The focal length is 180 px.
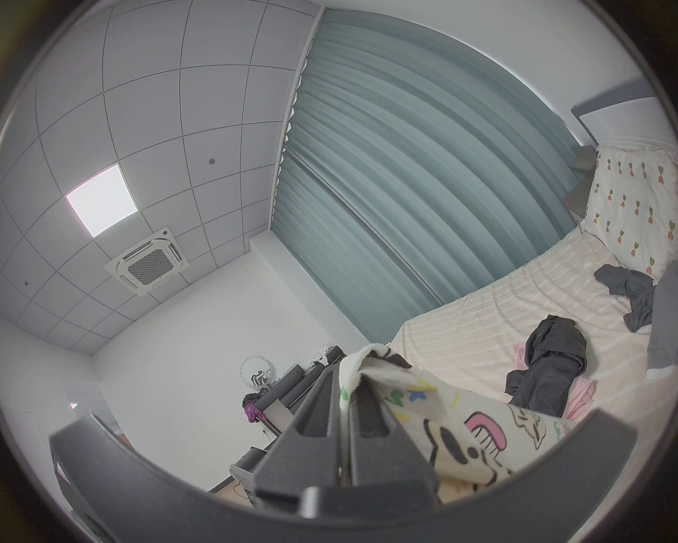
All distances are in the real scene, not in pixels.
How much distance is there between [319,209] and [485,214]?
68.47 inches

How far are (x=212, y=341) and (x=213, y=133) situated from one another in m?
2.840

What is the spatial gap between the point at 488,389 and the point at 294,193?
8.663 feet

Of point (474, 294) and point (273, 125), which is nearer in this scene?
point (474, 294)

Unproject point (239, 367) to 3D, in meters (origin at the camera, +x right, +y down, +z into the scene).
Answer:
(-1.539, 1.483, 2.422)

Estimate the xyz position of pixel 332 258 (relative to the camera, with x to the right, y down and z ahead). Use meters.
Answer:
(-0.080, -0.183, 2.479)

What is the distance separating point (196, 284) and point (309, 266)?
2.092 metres

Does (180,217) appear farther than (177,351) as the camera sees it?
No

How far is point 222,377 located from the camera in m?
2.277

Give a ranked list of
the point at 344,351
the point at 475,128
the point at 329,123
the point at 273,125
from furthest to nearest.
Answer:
the point at 344,351, the point at 273,125, the point at 329,123, the point at 475,128

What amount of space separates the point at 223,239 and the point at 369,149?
2498 millimetres

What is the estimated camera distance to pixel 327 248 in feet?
8.036

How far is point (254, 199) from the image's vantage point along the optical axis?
2.463m

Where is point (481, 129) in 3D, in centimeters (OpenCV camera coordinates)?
(91.3, -90.2, 77.8)

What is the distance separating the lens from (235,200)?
2208 mm

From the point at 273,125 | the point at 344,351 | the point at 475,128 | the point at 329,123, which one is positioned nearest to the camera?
the point at 475,128

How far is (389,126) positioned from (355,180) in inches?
23.39

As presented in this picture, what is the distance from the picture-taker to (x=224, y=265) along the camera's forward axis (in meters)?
3.064

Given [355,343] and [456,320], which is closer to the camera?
[456,320]

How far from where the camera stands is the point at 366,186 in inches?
62.93

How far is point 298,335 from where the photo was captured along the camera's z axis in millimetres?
2917

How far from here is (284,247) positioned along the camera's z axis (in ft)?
10.695

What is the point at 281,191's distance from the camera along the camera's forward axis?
2525mm
